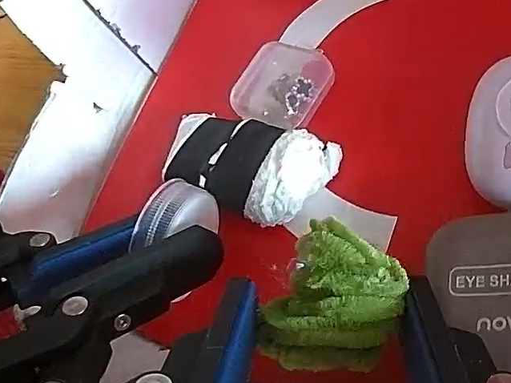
Input: If the image were cropped to keep only x < width / 2, would the green plush toy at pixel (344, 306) be cut out?
Output: yes
Input: From which side should air be blown at the green plush toy to move it toward the photo's middle, right or left?
Output: right
